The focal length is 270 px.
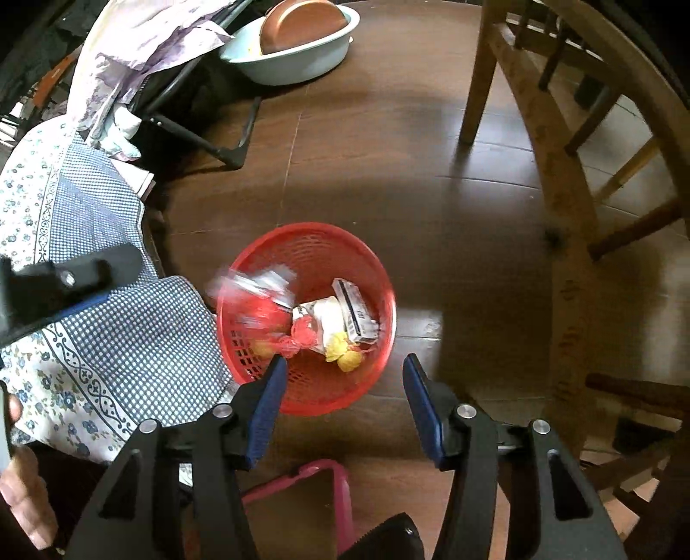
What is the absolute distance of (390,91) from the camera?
0.494m

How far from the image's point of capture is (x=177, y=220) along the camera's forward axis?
566 millimetres

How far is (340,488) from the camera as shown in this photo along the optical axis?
31.2 centimetres

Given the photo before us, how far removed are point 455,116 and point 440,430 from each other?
61.4cm

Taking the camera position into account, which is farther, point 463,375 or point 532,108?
point 463,375

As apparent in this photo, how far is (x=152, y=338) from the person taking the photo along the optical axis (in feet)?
0.781

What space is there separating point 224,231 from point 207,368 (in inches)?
13.46

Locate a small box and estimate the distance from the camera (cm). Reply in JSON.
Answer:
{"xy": [355, 312], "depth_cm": 37.6}

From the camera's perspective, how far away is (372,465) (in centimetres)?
39.5

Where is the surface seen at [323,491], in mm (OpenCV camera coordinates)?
(-44, 373, 397)

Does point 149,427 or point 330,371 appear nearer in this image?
point 149,427

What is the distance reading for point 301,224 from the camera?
0.279 metres

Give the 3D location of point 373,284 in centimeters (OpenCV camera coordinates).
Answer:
(3.0, -1.0, 29.6)

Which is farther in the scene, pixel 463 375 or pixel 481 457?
pixel 463 375

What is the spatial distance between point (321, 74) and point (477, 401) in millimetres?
847

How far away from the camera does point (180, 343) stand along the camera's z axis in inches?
10.90

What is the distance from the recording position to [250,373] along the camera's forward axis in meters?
0.289

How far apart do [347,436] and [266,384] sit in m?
0.383
